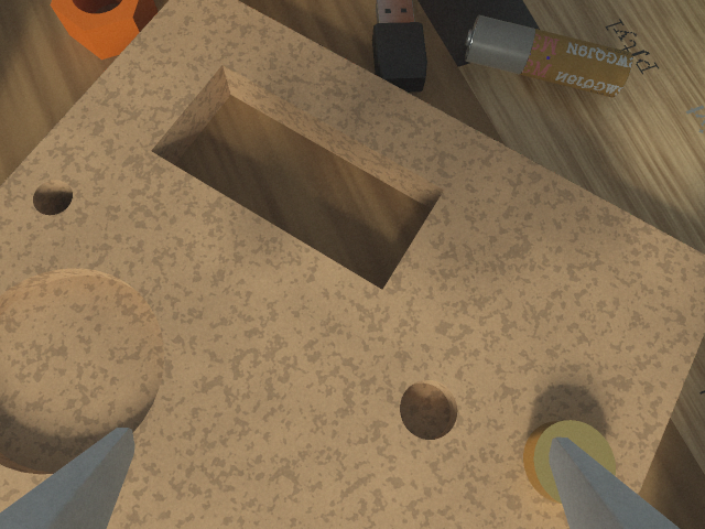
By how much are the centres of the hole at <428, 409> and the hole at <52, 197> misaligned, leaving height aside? about 0.114 m
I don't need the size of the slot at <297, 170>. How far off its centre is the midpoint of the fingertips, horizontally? about 0.073 m
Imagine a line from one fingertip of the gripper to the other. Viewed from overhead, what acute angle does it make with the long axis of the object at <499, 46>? about 14 deg
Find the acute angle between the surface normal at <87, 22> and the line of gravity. about 0 deg
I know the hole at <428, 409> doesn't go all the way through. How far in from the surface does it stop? about 0.009 m
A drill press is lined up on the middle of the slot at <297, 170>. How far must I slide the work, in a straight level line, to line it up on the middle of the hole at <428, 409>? about 0.073 m
